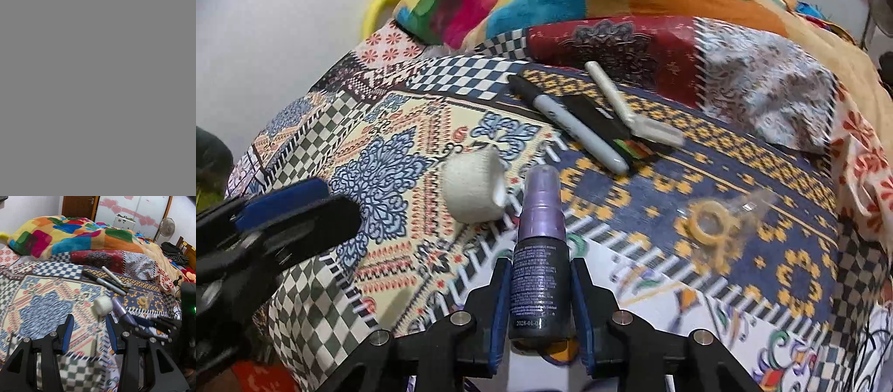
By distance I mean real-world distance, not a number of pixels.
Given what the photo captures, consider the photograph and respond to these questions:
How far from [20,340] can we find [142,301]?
0.31 meters

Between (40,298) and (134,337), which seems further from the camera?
(40,298)

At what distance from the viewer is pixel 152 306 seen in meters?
0.24

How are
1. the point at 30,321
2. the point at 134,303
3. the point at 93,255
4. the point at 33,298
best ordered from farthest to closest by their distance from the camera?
the point at 93,255
the point at 134,303
the point at 33,298
the point at 30,321

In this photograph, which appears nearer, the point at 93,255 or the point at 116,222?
the point at 93,255

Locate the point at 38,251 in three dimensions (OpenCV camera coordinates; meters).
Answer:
(-0.286, -0.209, 0.348)

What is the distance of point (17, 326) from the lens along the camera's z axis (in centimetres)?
13.2

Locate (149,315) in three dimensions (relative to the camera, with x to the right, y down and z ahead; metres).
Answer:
(0.141, 0.058, 0.222)

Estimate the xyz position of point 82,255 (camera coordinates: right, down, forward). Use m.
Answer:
(-0.060, -0.149, 0.335)

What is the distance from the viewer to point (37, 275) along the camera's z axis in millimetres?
225

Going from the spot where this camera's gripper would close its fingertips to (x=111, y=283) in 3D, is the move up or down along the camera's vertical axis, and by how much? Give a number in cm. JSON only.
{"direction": "up", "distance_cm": 6.2}

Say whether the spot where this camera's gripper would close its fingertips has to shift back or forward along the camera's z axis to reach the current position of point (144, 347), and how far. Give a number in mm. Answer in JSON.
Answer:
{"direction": "back", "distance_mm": 67}

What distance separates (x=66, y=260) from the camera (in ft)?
1.13

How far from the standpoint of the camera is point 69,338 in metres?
0.08

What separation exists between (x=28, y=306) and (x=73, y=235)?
15.83 inches

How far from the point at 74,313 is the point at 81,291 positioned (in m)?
0.06

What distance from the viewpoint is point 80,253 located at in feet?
1.10

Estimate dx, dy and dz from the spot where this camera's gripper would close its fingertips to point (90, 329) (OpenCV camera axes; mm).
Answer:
(-4, 35, 42)

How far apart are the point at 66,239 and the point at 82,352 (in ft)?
1.37

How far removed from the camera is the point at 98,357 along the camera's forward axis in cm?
14.1

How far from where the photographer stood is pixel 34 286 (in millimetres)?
201

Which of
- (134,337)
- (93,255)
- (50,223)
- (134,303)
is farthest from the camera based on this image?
(50,223)

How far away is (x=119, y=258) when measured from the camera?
0.34m

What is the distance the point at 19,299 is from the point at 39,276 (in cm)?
9.1

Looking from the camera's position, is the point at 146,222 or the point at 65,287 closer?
the point at 65,287

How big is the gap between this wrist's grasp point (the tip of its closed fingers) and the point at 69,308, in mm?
77

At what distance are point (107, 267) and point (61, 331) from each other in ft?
1.06
